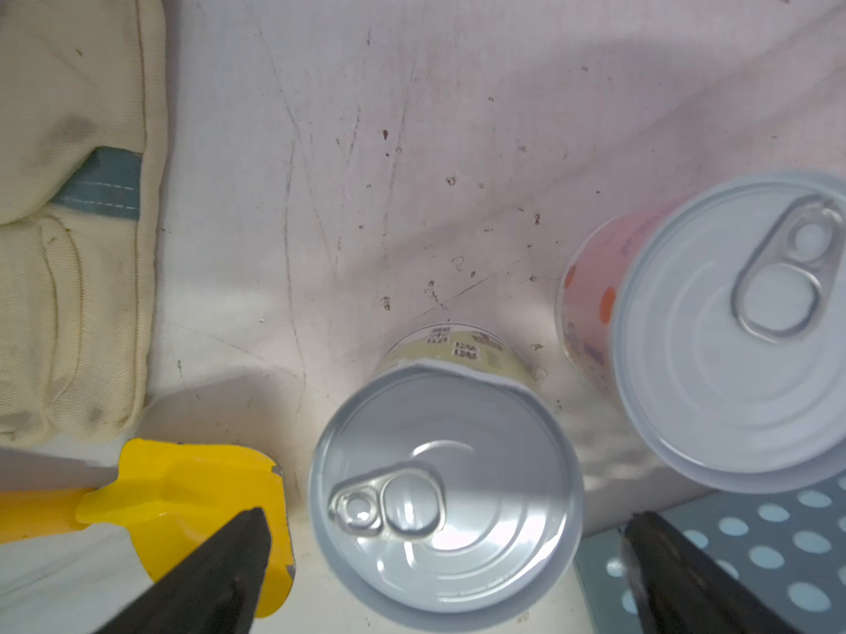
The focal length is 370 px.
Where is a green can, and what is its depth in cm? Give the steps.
Location: (447, 494)
Endpoints: (350, 398), (555, 581)
Apparent size = sqrt((555 - 350)^2 + (581 - 398)^2) = 275 px
Physical size: about 7.4 cm
Distance from the camera = focal length * physical size / apparent size = 370 * 7.4 / 275 = 10.0 cm
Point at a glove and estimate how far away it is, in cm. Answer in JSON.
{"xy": [45, 225], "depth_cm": 14.5}
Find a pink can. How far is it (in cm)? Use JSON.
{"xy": [768, 334], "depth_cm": 9.2}
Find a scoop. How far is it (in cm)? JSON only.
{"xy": [188, 499], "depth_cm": 16.6}
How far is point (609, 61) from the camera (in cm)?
13.9
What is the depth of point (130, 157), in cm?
14.0
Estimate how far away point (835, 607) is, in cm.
10.0
